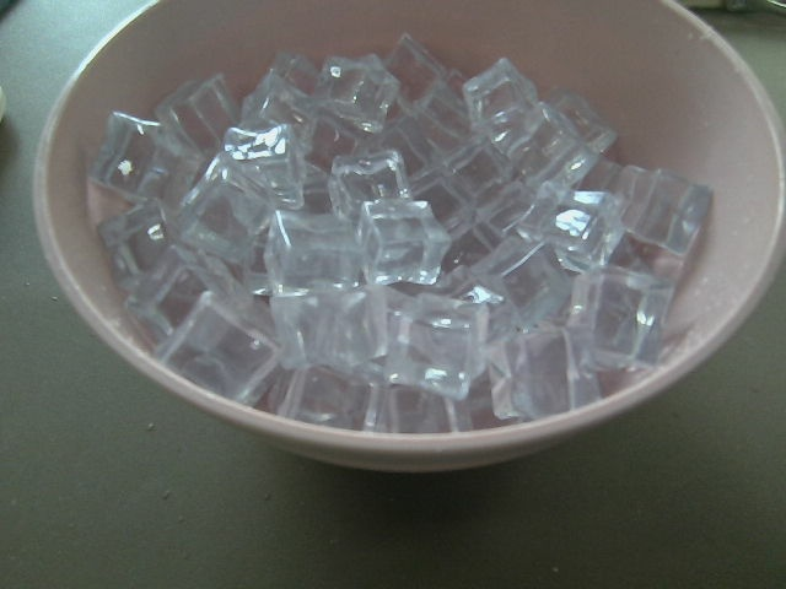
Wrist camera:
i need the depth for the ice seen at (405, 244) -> About 18.0 centimeters
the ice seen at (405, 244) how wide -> About 3.0 centimeters
